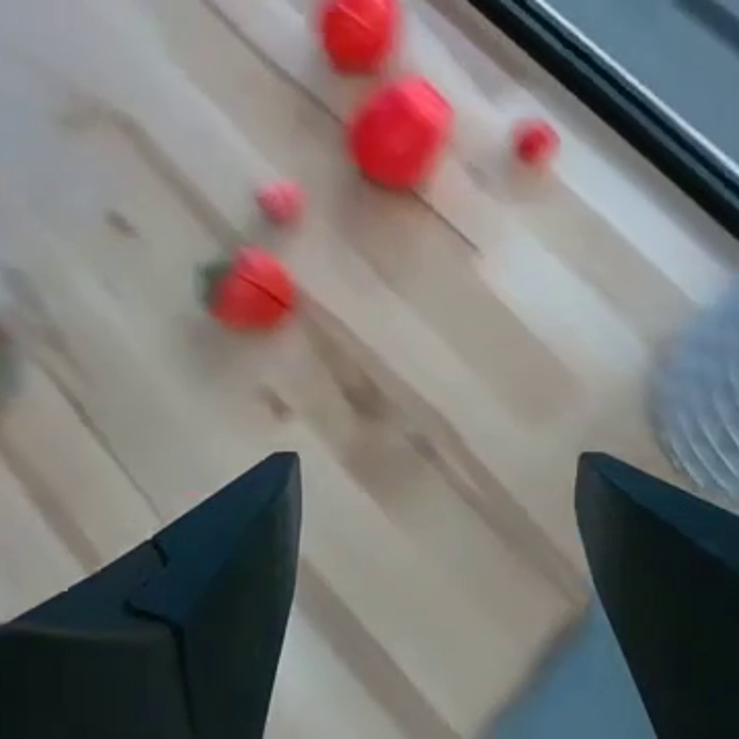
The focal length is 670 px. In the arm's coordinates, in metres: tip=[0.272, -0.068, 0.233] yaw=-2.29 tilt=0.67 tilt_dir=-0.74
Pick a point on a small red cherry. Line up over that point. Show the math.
Small red cherry: at (280, 198)
Spot straight below the gripper: (405, 548)
Offset right in the picture ≈ -0.072 m
Offset up in the picture ≈ 0.190 m
Picture right, in the arm's axes = (cos(yaw), sin(yaw)) = (cos(-2.29), sin(-2.29)) = (-0.659, -0.752)
Picture up, in the arm's axes = (-sin(yaw), cos(yaw)) = (0.752, -0.659)
Move = offset right * picture right + offset up * picture up = -0.072 * (-0.659, -0.752) + 0.190 * (0.752, -0.659) = (0.190, -0.071) m
Target = tip + move = (0.272, -0.068) + (0.190, -0.071) = (0.462, -0.139) m
Length of the move = sqrt(0.190^2 + (-0.071)^2) = 0.203 m
Lined up to begin with (within 0.02 m)? 0.203 >= 0.02, so no
